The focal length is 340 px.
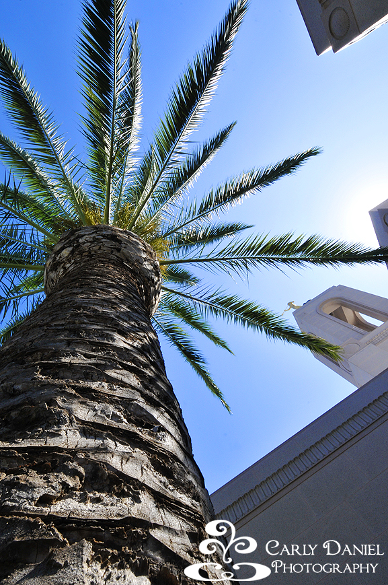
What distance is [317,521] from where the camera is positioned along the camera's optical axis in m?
4.55

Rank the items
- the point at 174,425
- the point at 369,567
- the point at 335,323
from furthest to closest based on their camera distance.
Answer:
the point at 335,323, the point at 369,567, the point at 174,425

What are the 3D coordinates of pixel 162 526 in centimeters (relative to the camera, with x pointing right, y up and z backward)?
(-8, -60, -88)

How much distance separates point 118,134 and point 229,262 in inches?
114

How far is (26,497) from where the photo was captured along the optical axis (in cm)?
77

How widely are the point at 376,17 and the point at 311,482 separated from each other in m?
6.10

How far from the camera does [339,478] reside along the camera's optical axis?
4.98 m

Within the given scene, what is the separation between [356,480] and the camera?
4.88 m

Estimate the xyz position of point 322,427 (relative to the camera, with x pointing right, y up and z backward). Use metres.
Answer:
(2.18, -2.28, -5.83)

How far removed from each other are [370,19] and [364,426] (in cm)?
566

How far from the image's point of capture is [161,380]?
5.53 feet

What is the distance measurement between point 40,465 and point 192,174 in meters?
6.72

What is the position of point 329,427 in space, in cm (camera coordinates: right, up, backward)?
(227, -227, -576)

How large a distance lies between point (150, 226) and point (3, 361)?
5158 millimetres

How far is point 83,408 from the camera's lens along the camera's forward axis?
1145 millimetres

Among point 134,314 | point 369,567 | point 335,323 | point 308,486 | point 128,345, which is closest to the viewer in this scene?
point 128,345

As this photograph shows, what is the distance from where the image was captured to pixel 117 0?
16.0 feet

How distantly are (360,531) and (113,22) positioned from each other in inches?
299

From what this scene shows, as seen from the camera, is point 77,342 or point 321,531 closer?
point 77,342

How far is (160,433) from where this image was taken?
1.25 m

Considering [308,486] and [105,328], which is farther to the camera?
[308,486]

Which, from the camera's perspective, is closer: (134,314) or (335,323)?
(134,314)

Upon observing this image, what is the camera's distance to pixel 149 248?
443 centimetres
